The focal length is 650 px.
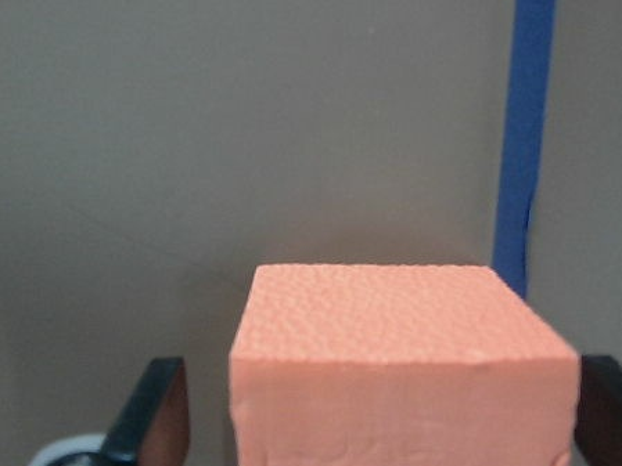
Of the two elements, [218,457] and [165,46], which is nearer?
[165,46]

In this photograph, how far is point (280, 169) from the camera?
164 millimetres

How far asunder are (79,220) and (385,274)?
7.9 cm

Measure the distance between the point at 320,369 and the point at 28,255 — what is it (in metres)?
0.096

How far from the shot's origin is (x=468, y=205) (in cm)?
16.6

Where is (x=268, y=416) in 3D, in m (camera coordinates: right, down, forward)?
(-0.007, 0.031, 0.112)

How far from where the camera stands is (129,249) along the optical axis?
0.168 meters

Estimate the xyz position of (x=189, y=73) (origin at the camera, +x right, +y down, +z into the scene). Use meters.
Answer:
(-0.030, -0.039, 0.159)

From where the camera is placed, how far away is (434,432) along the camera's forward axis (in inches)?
4.39

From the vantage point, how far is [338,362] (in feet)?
0.359

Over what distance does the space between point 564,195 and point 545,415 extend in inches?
2.87

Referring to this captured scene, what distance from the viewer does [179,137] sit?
0.533 ft

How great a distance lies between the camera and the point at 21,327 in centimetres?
17.2

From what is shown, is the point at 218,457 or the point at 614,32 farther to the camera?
the point at 218,457

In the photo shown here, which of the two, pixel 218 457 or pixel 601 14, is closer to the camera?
pixel 601 14

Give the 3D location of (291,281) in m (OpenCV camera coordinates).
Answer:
(-0.005, 0.011, 0.154)

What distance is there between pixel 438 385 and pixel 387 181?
67mm

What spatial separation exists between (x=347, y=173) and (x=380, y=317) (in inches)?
1.85

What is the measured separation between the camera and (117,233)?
0.167 meters

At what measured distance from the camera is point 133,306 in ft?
0.562

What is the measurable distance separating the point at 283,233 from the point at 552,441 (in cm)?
8.2
